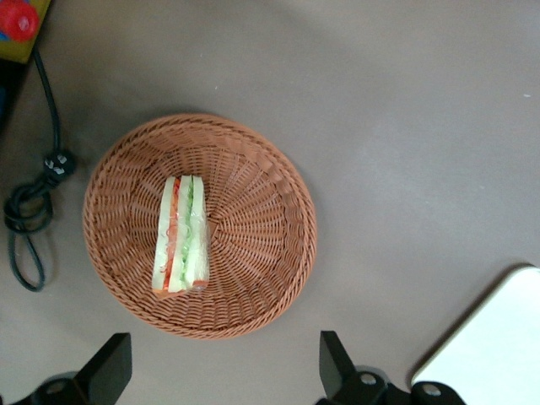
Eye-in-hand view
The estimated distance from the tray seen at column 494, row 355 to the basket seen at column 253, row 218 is 41 centimetres.
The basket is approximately 29 centimetres in width.
